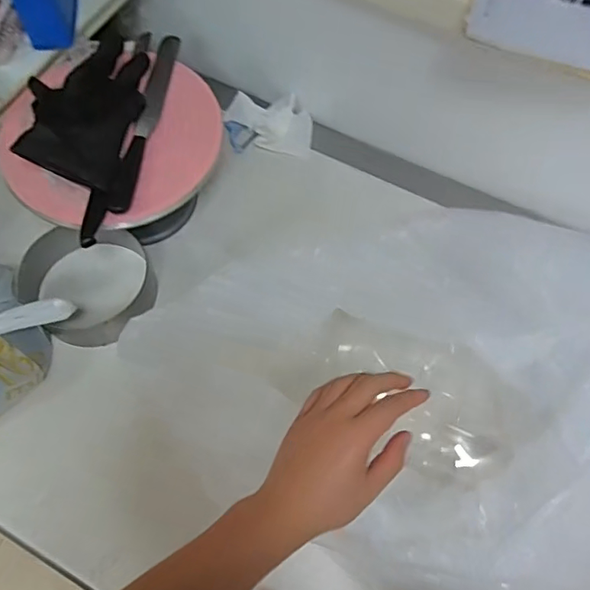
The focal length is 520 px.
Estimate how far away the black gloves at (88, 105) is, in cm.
68.3
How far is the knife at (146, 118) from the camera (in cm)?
69.5
